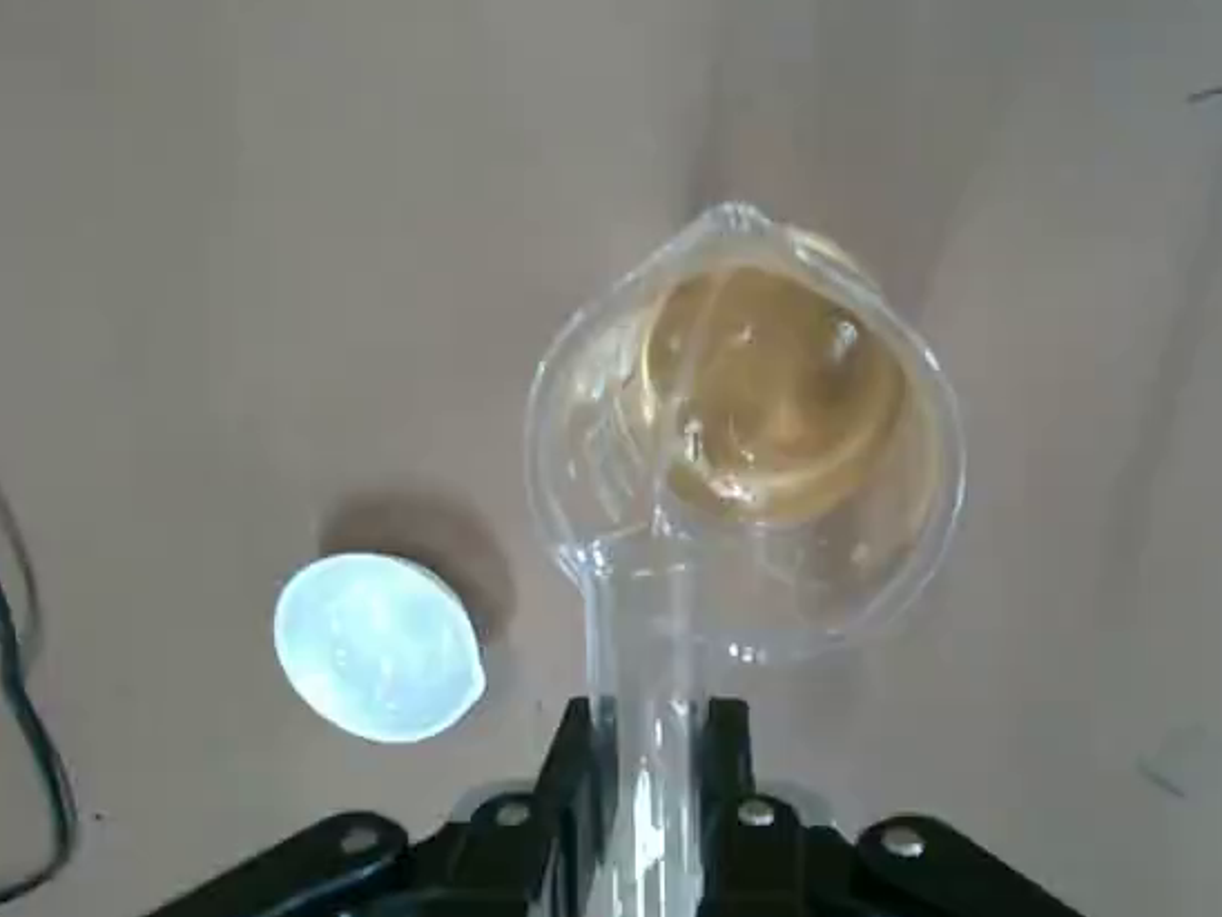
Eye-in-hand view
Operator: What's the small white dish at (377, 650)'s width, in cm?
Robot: 6.7
